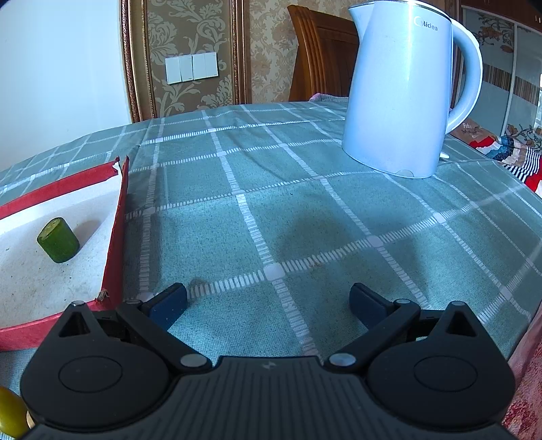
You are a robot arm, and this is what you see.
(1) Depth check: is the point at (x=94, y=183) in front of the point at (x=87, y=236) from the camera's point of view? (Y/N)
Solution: N
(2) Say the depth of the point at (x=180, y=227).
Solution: 8.1 inches
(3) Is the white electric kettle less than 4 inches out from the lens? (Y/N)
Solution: N
